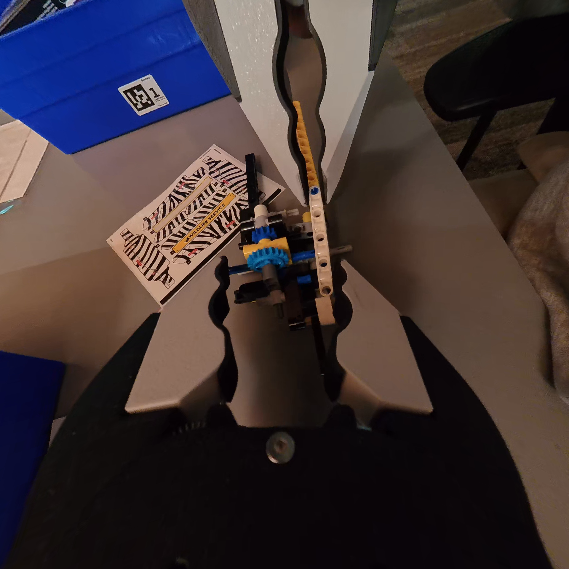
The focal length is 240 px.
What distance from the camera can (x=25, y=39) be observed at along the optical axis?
0.204 m

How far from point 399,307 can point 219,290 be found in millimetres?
116

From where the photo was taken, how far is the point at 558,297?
137mm

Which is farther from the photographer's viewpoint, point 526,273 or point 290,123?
point 526,273

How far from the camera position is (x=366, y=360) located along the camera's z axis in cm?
7.4

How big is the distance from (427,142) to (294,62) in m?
0.198

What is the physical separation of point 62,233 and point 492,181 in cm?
44.1

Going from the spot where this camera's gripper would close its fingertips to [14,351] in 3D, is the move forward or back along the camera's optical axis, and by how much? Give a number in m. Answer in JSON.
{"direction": "forward", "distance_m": 0.051}

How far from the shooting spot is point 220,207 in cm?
22.0

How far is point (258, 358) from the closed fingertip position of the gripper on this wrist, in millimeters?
67

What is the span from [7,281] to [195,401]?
0.309m

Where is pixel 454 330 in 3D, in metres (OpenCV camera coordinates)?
(0.103, 0.028, 0.144)

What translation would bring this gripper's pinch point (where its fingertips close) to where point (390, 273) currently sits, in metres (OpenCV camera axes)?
(0.073, 0.007, 0.013)

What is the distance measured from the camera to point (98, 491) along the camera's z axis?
4.7cm

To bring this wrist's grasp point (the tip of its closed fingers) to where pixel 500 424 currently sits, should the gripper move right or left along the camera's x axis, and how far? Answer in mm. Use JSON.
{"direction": "right", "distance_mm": 112}

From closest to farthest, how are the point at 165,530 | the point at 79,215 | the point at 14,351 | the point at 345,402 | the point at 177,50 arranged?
the point at 165,530
the point at 345,402
the point at 14,351
the point at 177,50
the point at 79,215

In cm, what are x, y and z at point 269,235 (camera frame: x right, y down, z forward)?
(-0.8, -2.7, 13.2)

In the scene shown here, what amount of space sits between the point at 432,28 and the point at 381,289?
208.3 centimetres

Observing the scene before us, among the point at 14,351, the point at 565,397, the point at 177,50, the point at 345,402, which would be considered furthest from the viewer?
the point at 177,50

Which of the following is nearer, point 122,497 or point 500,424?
point 122,497

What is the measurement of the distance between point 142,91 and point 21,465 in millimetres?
341

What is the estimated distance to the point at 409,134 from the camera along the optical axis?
209mm

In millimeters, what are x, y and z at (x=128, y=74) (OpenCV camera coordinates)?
(-159, -214, 244)

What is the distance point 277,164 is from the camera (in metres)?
0.139

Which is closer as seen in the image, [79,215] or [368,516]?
[368,516]

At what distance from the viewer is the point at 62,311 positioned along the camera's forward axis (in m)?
0.210

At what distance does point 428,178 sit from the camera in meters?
0.188
